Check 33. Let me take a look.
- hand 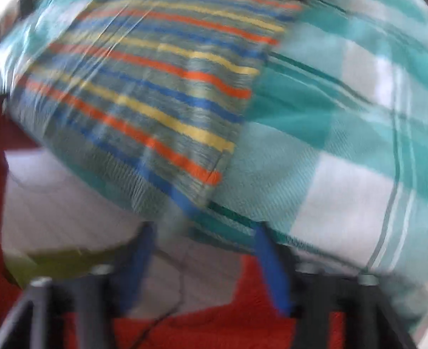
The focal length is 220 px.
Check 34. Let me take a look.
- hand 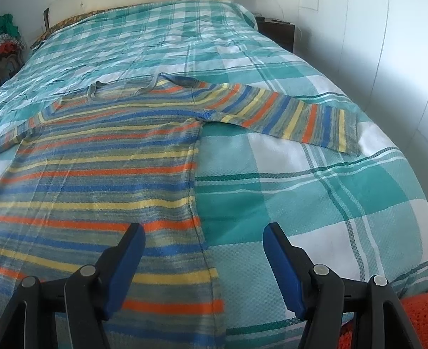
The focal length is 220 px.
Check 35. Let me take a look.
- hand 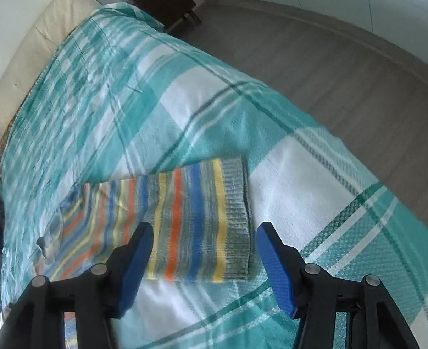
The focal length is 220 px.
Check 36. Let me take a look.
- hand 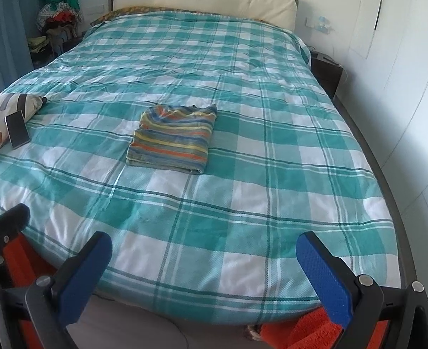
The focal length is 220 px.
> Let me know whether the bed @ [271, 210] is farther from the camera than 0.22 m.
yes
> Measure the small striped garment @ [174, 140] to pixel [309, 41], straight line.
1.934 m
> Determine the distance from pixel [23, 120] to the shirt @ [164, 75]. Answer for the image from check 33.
0.227 m
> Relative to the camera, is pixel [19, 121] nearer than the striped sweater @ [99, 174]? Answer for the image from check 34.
no
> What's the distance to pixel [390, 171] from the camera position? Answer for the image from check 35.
0.493 m
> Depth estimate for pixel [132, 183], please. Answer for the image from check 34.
0.244 m
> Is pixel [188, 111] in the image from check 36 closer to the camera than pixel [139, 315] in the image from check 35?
no
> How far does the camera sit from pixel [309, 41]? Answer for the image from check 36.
1.666 m
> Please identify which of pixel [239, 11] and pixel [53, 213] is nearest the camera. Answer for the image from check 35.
pixel [53, 213]
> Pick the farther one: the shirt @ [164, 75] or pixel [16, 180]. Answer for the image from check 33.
pixel [16, 180]
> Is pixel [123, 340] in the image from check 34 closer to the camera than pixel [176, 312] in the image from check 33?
yes
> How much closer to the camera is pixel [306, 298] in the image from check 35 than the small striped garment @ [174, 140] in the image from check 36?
0.470 m
